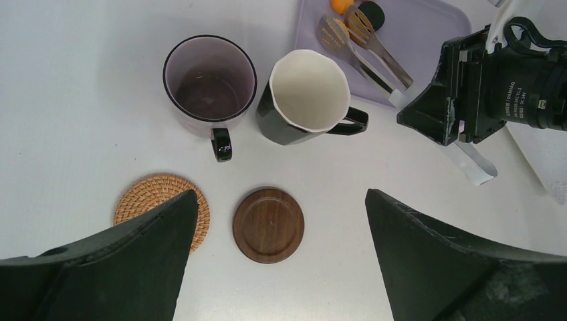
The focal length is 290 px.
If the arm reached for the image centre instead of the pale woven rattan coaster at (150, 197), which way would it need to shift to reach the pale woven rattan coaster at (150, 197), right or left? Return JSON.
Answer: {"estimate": "left"}
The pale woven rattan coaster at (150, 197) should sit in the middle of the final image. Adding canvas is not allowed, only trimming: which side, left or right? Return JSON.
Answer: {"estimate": "right"}
